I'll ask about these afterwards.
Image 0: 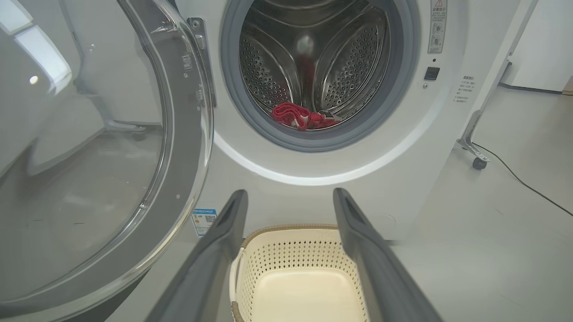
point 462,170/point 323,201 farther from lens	point 462,170
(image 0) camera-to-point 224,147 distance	41 cm
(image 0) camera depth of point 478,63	32 cm
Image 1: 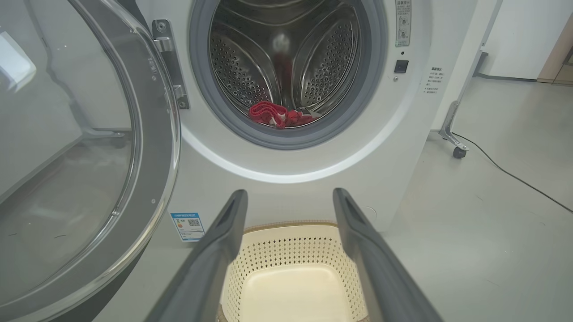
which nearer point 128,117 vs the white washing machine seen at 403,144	point 128,117
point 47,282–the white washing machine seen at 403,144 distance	51 cm
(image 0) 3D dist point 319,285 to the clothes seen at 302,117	37 cm
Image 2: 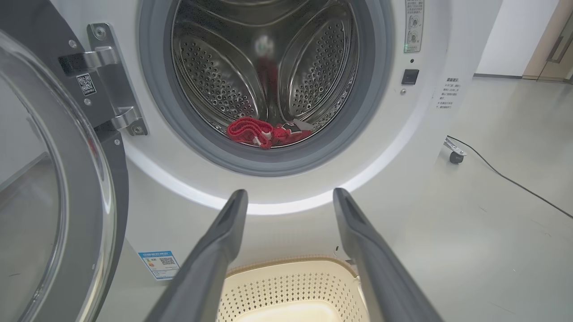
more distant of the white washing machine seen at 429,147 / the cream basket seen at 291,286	the cream basket
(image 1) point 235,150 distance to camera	43 cm
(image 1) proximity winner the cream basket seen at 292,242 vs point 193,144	point 193,144
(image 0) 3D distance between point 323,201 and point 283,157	14 cm
